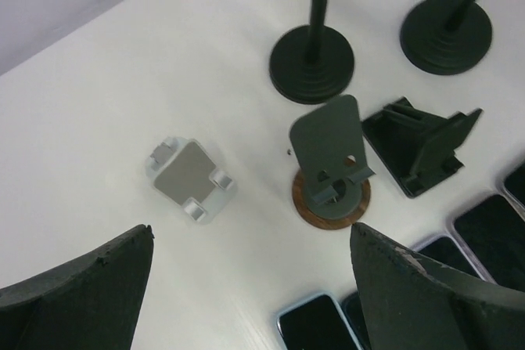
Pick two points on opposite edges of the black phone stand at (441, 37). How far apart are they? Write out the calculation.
Real size: about 11.2 cm
Endpoints: (400, 37), (491, 37)
Size in pixels = 491 - 400 = 91 px
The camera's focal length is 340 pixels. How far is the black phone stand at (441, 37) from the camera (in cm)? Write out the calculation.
Depth = focal length * real size / size in pixels = 340 * 11.2 / 91 = 41.8 cm
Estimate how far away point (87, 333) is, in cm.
8.9
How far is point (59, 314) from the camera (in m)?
0.08
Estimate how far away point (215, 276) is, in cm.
40.0
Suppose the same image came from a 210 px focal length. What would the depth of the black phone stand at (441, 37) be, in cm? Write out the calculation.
Depth = focal length * real size / size in pixels = 210 * 11.2 / 91 = 25.8 cm
